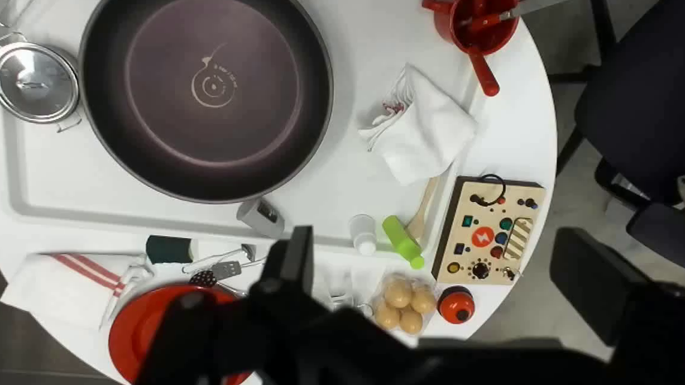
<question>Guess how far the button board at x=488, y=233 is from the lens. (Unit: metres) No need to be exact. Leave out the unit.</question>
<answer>0.75</answer>
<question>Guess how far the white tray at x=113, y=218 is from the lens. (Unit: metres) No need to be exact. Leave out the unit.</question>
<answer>0.67</answer>
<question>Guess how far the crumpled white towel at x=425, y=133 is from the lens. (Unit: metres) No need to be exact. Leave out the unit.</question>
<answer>0.64</answer>
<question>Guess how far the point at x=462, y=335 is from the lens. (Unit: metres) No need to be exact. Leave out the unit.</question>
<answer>0.88</answer>
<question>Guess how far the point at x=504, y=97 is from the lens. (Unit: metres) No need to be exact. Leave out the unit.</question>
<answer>0.67</answer>
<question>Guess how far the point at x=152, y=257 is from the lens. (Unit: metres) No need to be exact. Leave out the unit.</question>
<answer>0.70</answer>
